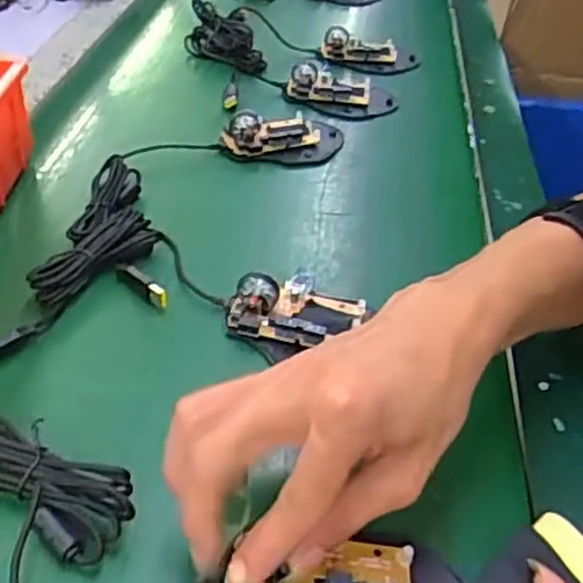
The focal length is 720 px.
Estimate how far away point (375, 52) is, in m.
0.773
